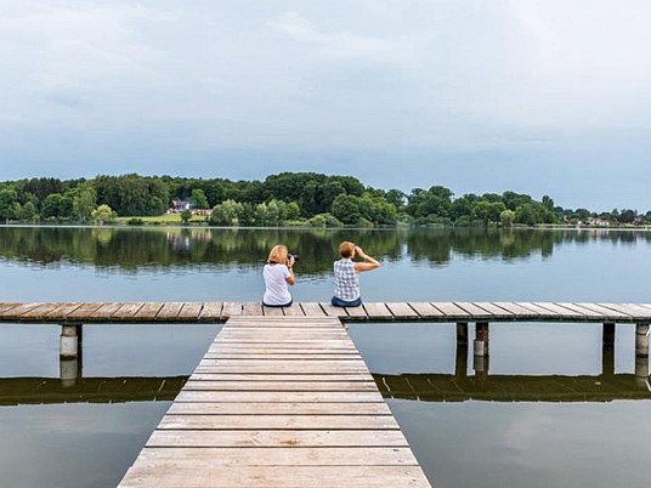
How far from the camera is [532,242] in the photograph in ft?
229

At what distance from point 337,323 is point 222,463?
5.92 m

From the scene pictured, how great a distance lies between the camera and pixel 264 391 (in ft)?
20.5

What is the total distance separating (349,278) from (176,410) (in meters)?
6.36

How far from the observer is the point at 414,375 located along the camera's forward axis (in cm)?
1136

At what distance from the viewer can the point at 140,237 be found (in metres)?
67.3

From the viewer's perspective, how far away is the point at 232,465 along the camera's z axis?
14.3ft

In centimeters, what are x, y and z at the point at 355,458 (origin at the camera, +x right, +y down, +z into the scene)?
(20, 145, 450)

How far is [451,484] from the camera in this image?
6513mm

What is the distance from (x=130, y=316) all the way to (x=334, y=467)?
733cm

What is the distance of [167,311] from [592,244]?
210 feet

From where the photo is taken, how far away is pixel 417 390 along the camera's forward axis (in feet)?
33.8

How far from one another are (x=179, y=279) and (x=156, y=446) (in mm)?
22590

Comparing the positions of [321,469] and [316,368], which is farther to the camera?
[316,368]

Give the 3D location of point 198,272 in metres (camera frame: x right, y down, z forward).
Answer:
(-5.65, 1.28, 29.88)

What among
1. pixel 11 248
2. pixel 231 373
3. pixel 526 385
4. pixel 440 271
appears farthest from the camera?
pixel 11 248

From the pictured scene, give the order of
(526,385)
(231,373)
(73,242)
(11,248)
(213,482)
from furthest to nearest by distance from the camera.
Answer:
(73,242)
(11,248)
(526,385)
(231,373)
(213,482)

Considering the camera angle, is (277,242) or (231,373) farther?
(277,242)

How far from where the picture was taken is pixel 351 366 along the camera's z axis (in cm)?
741

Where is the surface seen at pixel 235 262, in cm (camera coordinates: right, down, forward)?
(-480, 101, 3558)

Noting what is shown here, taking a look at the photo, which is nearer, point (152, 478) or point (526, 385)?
point (152, 478)

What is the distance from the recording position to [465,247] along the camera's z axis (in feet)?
187

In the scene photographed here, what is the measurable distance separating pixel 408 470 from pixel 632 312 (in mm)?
8947
